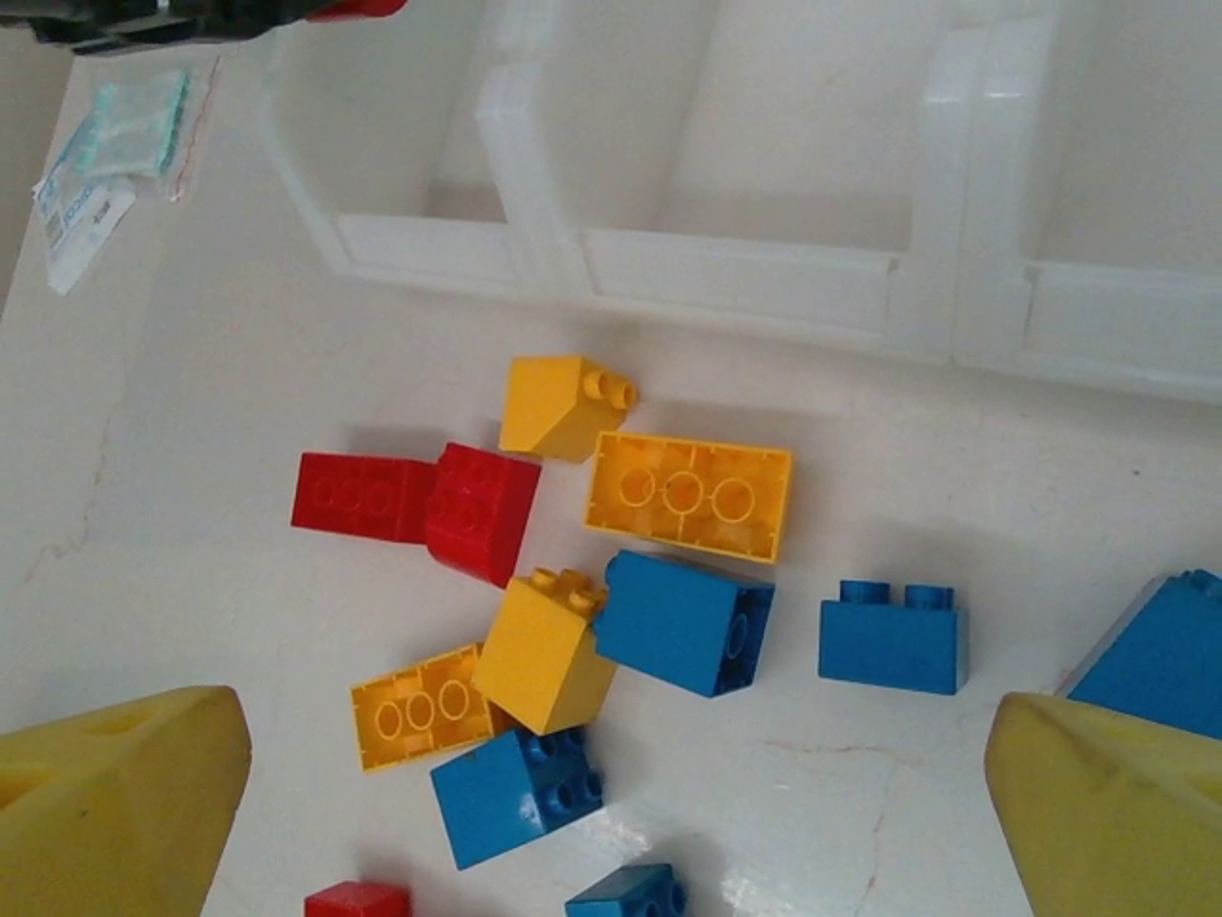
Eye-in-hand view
- the blue lego located at (909, 648) distance from the blue block located at (684, 625) (cm): 5.9
- proximity winner the small blue brick located at (634, 889) vs the blue lego located at (909, 648): blue lego
- depth reading for the blue block located at (684, 625) (cm): 20.6
- the blue block located at (684, 625) breadth (cm): 3.2
